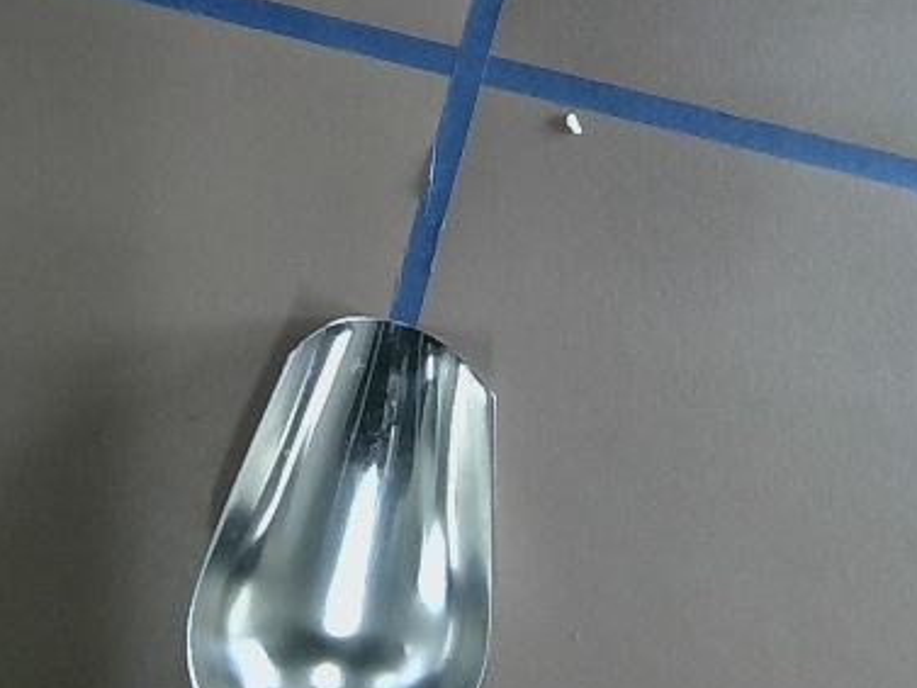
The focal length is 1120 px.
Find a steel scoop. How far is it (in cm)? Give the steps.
Pixel: (341, 596)
Endpoints: (214, 539), (487, 637)
Size in pixels = √((487 − 214)² + (637 − 539)²) = 290 px
Physical size ≈ 9.7 cm
Distance = focal length × physical size ÷ size in pixels = 1120 × 9.7 ÷ 290 = 37.5 cm
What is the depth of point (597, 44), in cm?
37.0
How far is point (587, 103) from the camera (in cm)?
37.3
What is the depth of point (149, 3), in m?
0.366
